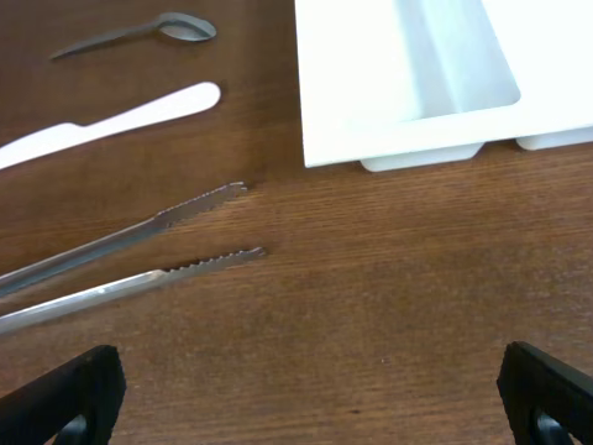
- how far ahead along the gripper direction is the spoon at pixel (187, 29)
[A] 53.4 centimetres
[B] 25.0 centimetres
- [B]
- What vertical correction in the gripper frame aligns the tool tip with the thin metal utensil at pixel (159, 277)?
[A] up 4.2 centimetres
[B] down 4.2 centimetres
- [B]
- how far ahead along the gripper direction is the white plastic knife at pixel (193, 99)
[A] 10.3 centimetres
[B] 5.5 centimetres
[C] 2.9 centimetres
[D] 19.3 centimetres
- [D]
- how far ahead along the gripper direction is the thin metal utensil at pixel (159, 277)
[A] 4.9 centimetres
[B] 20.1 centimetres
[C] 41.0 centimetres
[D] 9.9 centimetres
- [D]
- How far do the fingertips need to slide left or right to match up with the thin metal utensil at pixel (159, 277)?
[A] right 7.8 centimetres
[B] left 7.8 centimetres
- [B]
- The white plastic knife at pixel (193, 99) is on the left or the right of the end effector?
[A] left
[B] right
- [A]
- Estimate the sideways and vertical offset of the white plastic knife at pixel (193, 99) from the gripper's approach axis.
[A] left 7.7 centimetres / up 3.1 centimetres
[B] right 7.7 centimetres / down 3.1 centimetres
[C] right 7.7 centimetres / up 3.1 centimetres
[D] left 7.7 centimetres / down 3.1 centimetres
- [A]
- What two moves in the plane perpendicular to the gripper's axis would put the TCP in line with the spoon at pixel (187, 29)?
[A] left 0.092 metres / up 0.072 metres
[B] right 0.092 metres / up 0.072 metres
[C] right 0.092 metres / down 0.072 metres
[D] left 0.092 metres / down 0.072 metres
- [A]
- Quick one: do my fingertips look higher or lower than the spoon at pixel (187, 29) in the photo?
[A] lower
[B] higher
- [A]
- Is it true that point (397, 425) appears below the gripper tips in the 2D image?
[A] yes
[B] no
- [A]
